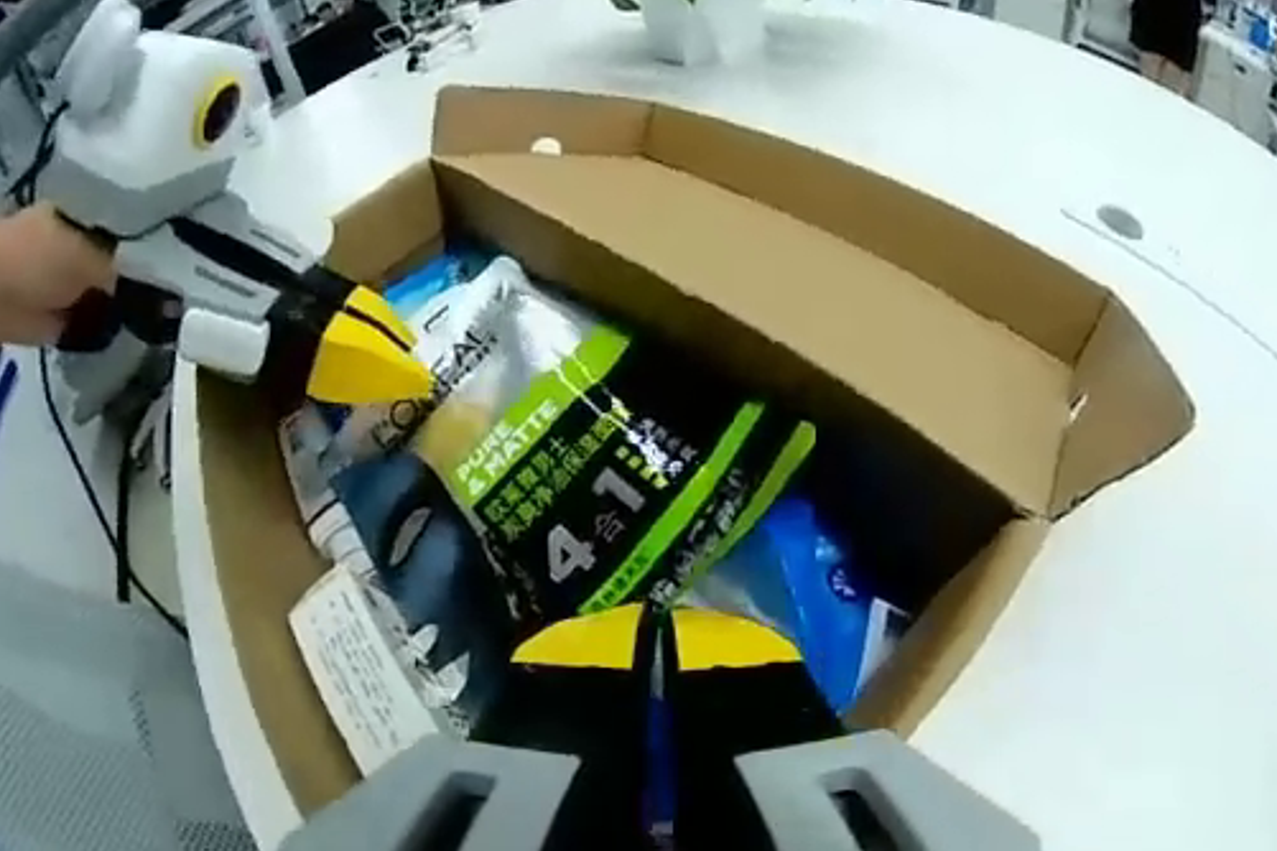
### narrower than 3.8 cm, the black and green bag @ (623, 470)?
No

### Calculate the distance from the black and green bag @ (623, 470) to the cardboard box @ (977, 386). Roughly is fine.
Roughly 10 cm

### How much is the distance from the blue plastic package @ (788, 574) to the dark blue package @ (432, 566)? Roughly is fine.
Roughly 10 cm

